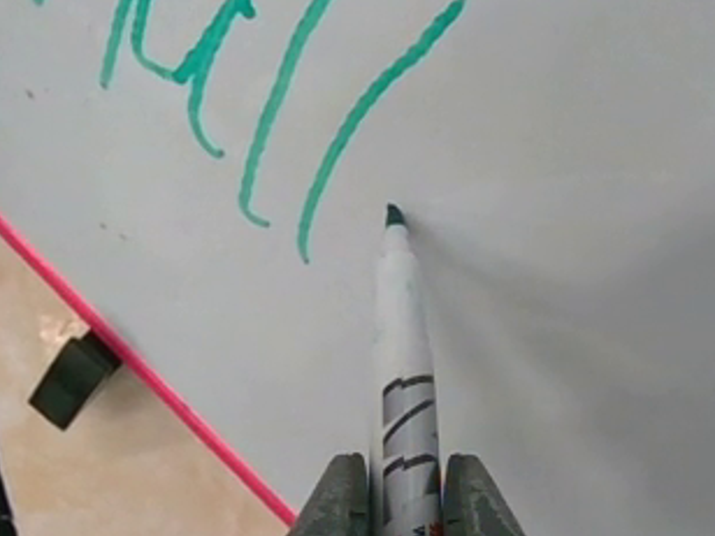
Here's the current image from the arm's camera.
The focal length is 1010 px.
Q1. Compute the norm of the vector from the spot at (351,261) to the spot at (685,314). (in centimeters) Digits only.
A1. 6.9

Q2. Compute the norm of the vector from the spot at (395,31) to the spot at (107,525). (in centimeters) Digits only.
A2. 19.3

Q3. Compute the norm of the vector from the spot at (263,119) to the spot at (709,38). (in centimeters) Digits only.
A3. 8.9

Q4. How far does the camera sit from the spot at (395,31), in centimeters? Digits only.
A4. 16.5

